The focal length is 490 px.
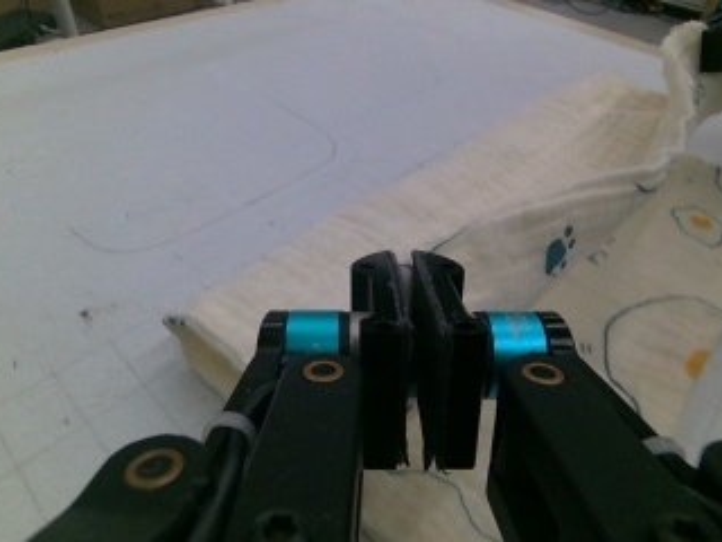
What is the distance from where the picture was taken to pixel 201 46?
0.367 metres

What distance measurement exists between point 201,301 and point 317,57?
26.2 centimetres

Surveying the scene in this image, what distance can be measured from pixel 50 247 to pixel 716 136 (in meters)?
0.401

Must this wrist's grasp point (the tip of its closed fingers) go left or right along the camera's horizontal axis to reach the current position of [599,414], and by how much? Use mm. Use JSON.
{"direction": "right", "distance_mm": 23}

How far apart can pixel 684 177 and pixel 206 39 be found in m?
0.346

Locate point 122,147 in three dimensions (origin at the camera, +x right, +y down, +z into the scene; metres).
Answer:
(-0.128, -0.066, 0.261)

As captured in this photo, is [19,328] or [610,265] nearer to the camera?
[19,328]

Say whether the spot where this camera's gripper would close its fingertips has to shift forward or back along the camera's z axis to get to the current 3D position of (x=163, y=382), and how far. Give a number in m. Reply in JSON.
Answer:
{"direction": "forward", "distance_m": 0.049}

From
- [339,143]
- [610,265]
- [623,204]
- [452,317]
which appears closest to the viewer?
[452,317]

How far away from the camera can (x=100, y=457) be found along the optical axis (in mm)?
143

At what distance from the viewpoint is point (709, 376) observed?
18.4 centimetres

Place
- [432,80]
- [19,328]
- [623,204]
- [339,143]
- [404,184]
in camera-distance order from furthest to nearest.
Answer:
[432,80], [339,143], [404,184], [623,204], [19,328]

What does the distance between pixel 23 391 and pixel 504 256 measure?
16.7cm

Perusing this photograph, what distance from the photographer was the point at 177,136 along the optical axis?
0.896ft

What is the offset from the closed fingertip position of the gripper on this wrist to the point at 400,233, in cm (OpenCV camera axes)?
(0.9, -2.4, 10.5)

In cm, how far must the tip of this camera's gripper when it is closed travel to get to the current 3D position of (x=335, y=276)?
8.5

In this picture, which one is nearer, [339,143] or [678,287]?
[678,287]

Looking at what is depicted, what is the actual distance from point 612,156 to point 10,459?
0.304m

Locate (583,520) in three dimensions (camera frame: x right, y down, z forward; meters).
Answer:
(0.023, 0.026, 0.050)

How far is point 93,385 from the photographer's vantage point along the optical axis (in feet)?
0.524

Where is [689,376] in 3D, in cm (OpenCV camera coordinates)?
(12.3, 3.9, 18.3)

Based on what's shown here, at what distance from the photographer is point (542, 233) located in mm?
183

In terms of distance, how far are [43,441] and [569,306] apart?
19.4 cm

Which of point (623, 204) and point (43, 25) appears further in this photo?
point (43, 25)

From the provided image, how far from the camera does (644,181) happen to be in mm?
205

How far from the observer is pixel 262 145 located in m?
0.274

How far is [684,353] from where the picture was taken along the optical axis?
0.191 m
